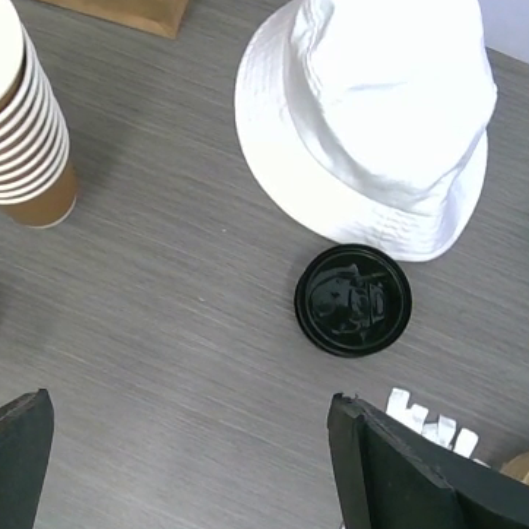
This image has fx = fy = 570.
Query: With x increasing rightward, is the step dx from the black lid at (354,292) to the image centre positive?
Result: No
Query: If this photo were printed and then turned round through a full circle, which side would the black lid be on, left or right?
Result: Right
